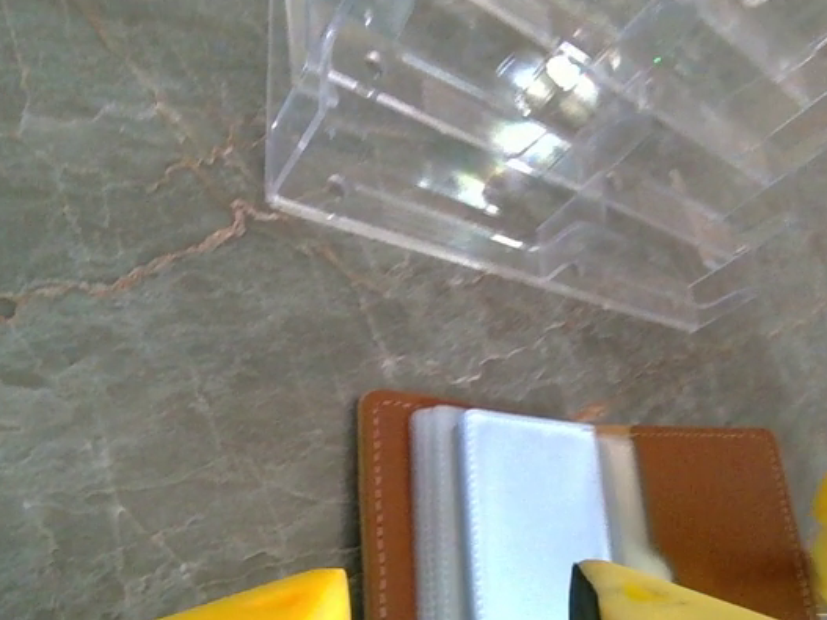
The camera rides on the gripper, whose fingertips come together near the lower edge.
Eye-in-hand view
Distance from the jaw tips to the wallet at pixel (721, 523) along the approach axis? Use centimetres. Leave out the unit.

10.9

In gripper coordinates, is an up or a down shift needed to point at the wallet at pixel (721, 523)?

down

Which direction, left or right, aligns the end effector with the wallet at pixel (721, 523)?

right

